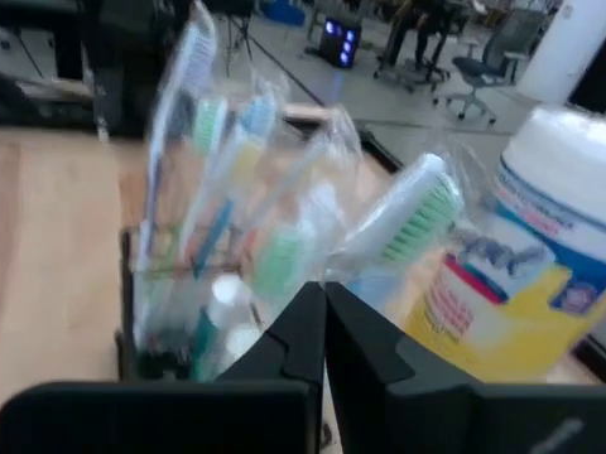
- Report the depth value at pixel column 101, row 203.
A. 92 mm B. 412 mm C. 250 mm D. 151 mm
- B
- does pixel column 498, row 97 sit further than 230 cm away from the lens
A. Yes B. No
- A
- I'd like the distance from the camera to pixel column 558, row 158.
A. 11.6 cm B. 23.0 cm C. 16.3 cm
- B
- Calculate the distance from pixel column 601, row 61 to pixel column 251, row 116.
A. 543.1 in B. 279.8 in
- B
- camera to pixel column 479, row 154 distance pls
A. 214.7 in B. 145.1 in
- B
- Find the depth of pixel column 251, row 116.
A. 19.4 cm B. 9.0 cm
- A
